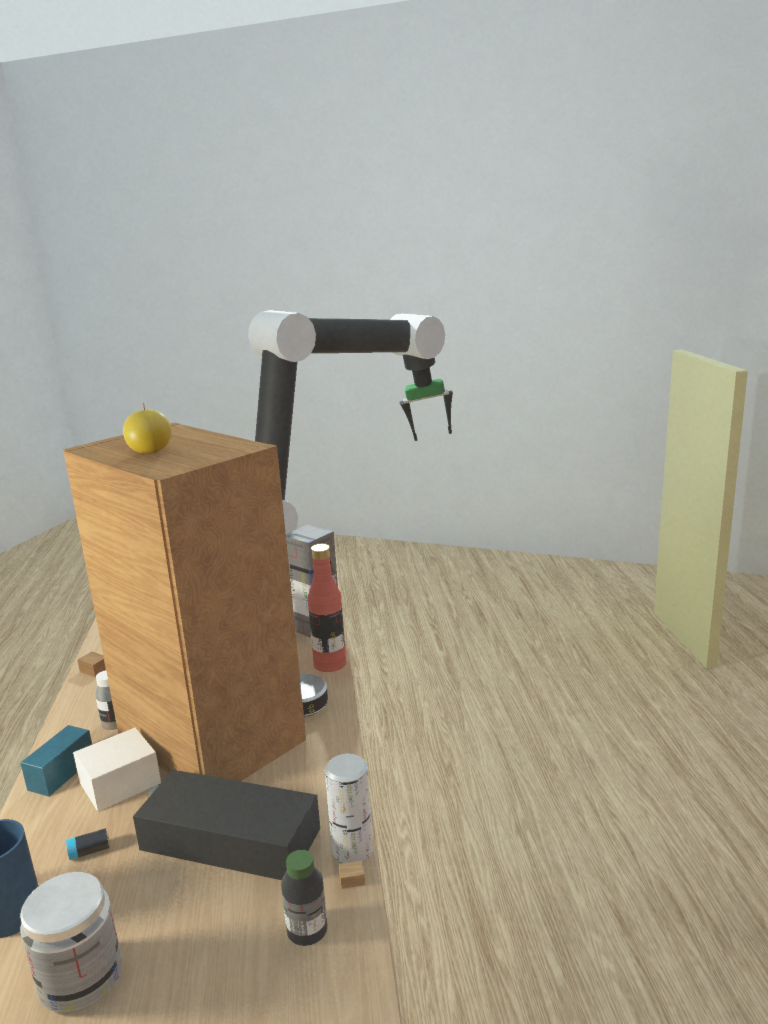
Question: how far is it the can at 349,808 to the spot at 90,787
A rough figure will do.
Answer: 0.4 m

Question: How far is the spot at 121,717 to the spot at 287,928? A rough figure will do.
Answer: 0.5 m

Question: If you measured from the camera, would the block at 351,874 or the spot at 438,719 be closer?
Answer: the block at 351,874

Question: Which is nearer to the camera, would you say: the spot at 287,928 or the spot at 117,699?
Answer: the spot at 287,928

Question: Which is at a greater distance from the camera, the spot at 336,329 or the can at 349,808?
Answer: the spot at 336,329

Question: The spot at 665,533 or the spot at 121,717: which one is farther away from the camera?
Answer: the spot at 665,533

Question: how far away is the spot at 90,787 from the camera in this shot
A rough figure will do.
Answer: 1.1 m

